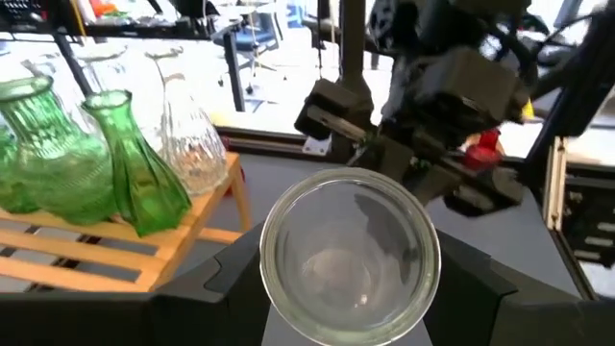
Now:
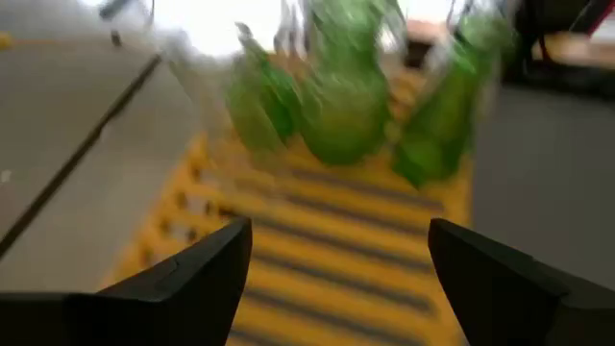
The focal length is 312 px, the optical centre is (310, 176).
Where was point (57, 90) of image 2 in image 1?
out of view
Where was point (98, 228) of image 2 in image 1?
out of view
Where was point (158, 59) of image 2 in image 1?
hidden
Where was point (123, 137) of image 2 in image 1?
hidden
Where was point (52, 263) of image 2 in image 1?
out of view
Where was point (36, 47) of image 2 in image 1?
out of view
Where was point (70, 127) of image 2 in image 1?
out of view
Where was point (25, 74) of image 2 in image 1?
out of view
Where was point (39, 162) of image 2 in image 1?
out of view
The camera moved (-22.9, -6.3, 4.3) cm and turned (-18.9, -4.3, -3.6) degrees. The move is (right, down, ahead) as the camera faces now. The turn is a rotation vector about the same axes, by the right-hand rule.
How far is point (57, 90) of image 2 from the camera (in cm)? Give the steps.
In image 1: out of view, so can't triangulate
Depth by eye ≈ 185.7 cm
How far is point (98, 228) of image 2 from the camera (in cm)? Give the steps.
In image 1: out of view, so can't triangulate
Depth by eye ≈ 136.9 cm
